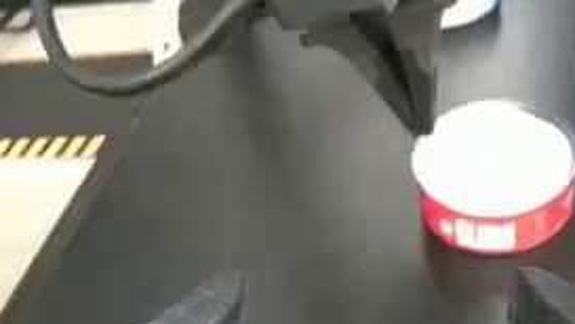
Next: point x=55, y=3 or point x=205, y=104, which is closer to the camera?
A. point x=55, y=3
B. point x=205, y=104

B

Of point x=192, y=3 and point x=1, y=251, which one is farther from the camera?
A. point x=192, y=3
B. point x=1, y=251

B

In terms of distance to the camera, which is greater: point x=36, y=171 or point x=165, y=30?
A. point x=36, y=171
B. point x=165, y=30

A

distance from point x=165, y=30 to point x=1, y=251?
A. 28.6in
B. 51.6in

B

Quick sanity check: point x=205, y=240 more than 7.9in out from the camera?
A. Yes
B. No

A

What's the straight distance from point x=36, y=171 over to point x=55, y=3?
A. 51.1in
B. 32.7in
C. 20.9in

A

